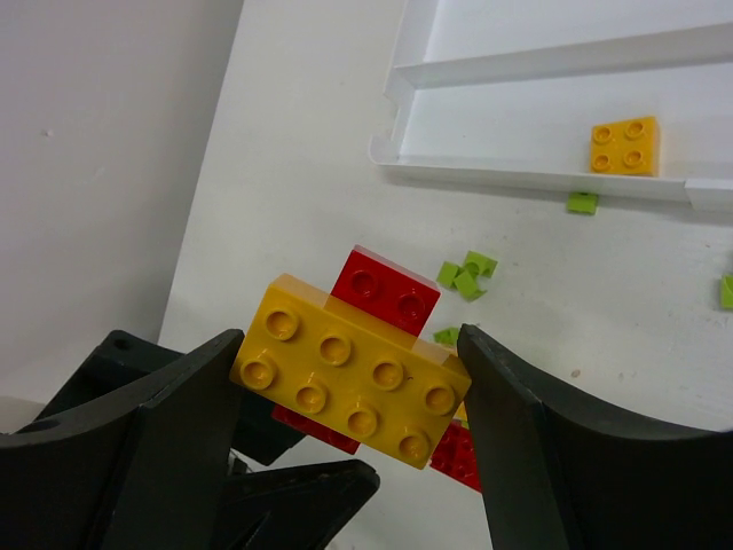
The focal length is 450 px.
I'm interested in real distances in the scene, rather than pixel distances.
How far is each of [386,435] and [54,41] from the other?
63.0 centimetres

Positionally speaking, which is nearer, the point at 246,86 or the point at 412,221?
the point at 412,221

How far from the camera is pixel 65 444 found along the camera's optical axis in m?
0.061

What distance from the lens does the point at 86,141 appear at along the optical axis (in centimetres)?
56.7

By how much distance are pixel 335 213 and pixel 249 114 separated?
0.220 metres

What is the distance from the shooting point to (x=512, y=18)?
32.6 cm

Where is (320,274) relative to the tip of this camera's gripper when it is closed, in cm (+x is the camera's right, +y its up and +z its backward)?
(-4.0, 2.3, -27.9)

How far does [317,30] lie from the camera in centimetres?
48.3

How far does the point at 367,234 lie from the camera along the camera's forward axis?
39.5 cm

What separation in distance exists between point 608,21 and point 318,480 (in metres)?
0.311

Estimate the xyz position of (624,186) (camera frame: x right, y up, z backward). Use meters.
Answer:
(0.138, 0.050, -0.242)

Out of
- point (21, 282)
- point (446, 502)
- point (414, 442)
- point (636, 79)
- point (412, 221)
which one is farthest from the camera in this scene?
point (21, 282)

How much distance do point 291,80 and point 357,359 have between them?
18.04 inches

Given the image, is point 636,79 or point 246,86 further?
point 246,86

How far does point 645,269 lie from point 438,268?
13.7 cm

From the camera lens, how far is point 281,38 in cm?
52.8

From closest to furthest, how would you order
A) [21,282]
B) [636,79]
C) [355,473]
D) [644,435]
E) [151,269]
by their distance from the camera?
[644,435]
[355,473]
[636,79]
[21,282]
[151,269]

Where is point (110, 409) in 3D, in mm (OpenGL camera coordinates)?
(-48, -24, -83)

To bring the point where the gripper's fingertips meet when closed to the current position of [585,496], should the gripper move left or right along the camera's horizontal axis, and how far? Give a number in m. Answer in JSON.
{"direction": "right", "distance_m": 0.036}

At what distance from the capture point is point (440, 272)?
32.3 centimetres

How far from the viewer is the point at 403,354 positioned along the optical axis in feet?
0.396

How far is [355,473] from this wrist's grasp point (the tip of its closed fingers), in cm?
4.7

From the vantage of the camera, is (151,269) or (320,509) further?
(151,269)

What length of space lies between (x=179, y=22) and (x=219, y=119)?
0.501 ft

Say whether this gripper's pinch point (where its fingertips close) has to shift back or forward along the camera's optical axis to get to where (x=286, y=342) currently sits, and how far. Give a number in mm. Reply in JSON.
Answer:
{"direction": "back", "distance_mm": 27}

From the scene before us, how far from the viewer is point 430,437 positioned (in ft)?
0.403

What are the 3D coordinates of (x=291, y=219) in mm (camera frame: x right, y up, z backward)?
(-79, 60, -467)
